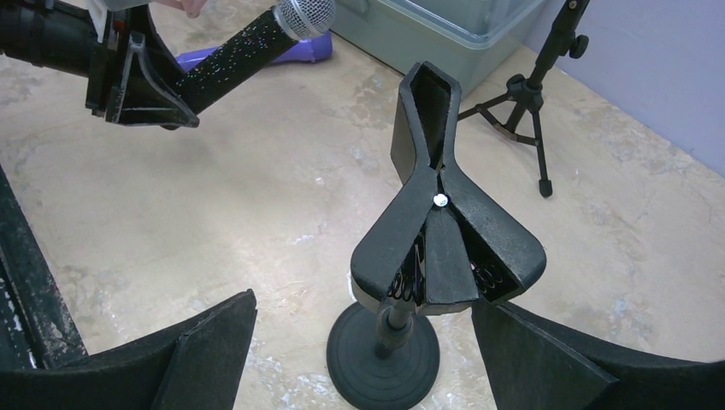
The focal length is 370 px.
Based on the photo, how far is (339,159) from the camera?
0.476 meters

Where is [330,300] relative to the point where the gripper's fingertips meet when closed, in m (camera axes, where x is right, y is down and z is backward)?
(-0.038, 0.059, -0.243)

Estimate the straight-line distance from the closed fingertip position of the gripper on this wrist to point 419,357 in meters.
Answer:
0.235

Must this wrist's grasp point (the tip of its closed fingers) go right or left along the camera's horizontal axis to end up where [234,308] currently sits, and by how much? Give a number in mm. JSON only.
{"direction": "left", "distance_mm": 41}

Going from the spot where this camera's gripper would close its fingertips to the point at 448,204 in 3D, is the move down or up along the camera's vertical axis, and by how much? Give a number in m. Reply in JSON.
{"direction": "up", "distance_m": 0.037}

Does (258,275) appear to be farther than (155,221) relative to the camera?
No

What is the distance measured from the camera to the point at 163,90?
0.356 meters

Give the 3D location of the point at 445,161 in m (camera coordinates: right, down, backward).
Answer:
(0.022, -0.013, -0.105)

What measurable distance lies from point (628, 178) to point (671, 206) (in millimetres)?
57

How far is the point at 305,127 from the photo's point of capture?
1.640 ft

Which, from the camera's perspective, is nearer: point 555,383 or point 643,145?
point 555,383

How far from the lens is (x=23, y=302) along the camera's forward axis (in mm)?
381

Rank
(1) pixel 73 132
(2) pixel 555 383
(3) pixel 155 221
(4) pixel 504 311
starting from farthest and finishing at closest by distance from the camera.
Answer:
(1) pixel 73 132, (3) pixel 155 221, (4) pixel 504 311, (2) pixel 555 383

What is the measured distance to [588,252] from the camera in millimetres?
423

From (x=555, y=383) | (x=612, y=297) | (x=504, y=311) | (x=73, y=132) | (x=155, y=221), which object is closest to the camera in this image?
(x=555, y=383)

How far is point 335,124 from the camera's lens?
0.503 metres

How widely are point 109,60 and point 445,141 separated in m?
0.332

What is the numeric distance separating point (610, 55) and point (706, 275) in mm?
306

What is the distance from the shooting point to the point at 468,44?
424mm

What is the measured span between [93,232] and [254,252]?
189mm

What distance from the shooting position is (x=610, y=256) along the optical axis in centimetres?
42.1

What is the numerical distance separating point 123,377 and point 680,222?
1.860ft

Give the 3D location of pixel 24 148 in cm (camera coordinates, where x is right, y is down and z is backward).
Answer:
(-44.5, -7.9, -47.3)

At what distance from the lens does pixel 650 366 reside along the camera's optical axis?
0.061m

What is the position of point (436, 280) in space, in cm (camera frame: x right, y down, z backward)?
(1.7, 1.8, -9.3)

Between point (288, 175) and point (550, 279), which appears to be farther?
point (288, 175)

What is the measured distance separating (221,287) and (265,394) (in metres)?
0.119
